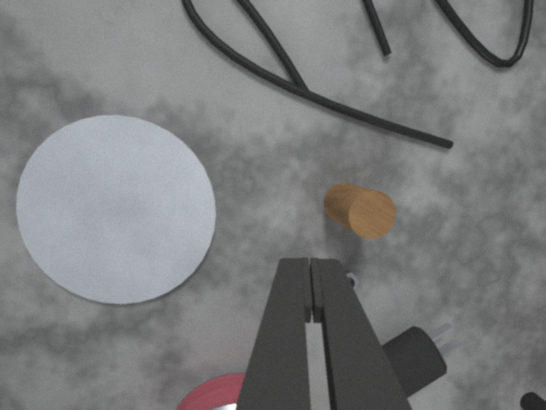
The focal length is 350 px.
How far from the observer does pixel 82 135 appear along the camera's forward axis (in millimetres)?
182

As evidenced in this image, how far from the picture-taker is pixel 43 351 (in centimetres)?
20.0

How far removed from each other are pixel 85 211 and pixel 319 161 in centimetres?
13.3

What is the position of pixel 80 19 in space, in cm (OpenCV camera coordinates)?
(-9.9, -9.6, 17.8)

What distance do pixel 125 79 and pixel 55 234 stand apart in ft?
0.301

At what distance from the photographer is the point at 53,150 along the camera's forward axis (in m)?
0.182

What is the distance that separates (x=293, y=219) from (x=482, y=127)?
0.129 metres

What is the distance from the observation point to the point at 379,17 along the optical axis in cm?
19.5

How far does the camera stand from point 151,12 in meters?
0.182

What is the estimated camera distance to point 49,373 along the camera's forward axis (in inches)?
7.96

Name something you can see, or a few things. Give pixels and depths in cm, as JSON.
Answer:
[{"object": "plug", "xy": [419, 357], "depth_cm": 20.1}, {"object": "cylinder", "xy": [360, 209], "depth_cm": 16.1}, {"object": "coaster", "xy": [116, 209], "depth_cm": 19.0}]

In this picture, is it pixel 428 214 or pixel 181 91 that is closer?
pixel 181 91

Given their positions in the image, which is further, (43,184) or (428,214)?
(428,214)

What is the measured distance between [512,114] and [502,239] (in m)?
0.079

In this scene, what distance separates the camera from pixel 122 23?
0.181 metres

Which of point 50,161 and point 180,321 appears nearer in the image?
point 50,161

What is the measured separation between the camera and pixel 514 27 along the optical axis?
0.205m

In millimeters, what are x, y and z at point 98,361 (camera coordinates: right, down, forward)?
(-103, 92, 204)
